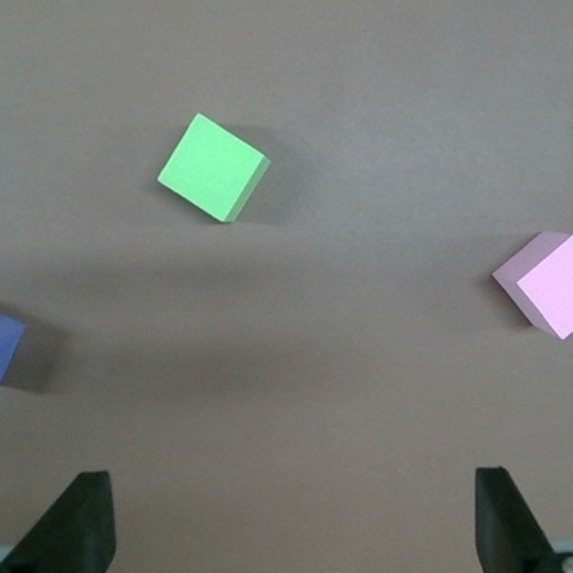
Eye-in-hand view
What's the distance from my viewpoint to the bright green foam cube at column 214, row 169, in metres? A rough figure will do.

I'd estimate 0.46 m.

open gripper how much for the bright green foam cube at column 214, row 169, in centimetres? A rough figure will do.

Probably around 6 cm.

